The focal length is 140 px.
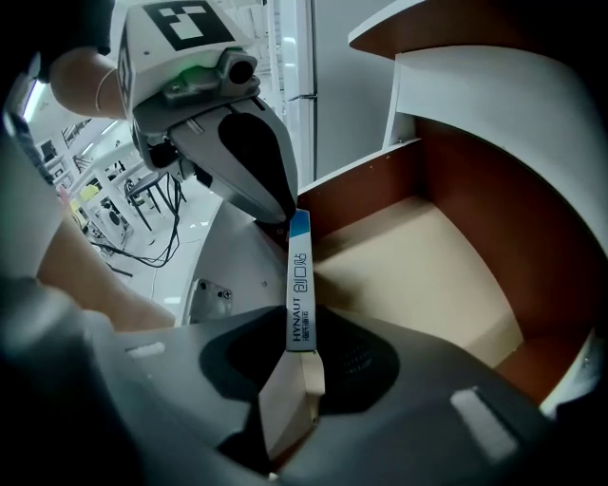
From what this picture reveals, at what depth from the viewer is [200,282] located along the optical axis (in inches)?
3.67

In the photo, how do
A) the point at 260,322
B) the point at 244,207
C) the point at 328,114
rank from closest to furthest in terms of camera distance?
the point at 260,322 < the point at 244,207 < the point at 328,114

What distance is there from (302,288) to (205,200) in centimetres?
164.3

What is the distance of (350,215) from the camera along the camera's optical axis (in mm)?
241

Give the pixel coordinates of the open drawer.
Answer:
(475, 189)

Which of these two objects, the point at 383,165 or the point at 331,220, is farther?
the point at 331,220

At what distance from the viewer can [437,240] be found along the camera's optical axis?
0.524 ft

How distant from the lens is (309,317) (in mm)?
102

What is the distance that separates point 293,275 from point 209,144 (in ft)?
0.387

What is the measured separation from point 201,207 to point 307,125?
1349 millimetres

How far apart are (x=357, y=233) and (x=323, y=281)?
9.9 centimetres

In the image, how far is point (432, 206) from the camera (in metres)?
0.187

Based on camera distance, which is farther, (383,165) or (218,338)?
(383,165)

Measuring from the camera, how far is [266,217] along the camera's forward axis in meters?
0.113

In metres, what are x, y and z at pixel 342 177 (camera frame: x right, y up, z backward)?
(0.053, 0.084, -0.185)

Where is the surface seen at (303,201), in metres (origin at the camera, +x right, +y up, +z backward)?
(-0.001, 0.053, -0.205)

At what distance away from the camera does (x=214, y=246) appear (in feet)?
0.420

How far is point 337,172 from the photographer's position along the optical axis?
18.4 cm

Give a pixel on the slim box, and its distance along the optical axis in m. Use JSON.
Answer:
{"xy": [298, 290], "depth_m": 0.112}
